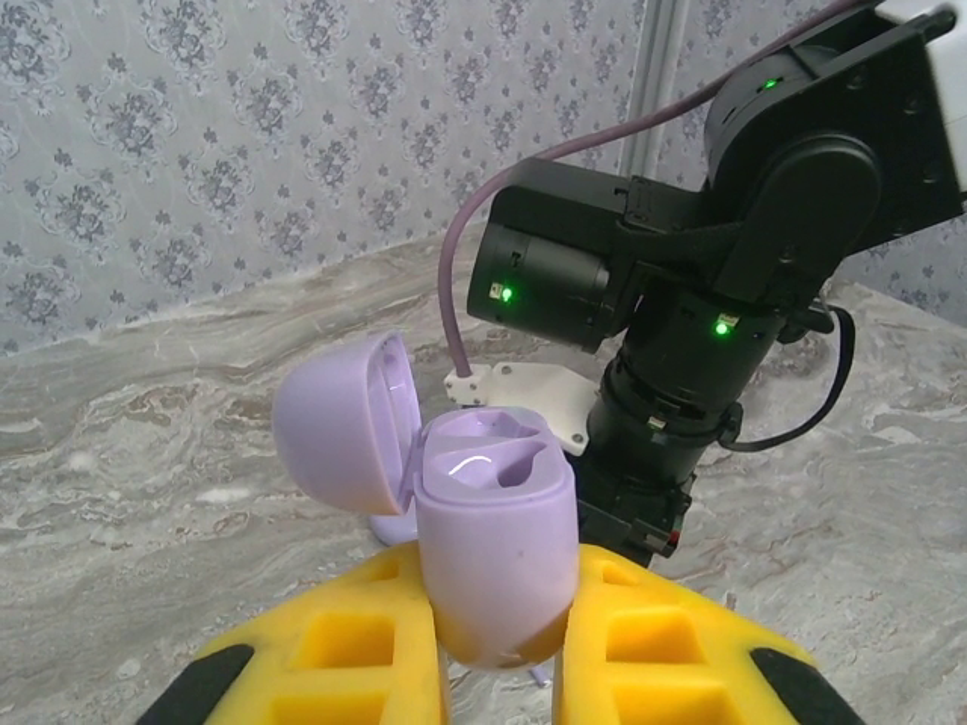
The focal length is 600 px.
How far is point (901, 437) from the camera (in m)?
0.463
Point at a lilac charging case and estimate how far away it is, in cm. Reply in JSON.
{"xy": [485, 476], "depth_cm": 7.8}
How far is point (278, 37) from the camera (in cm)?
53.1
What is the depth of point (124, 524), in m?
0.368
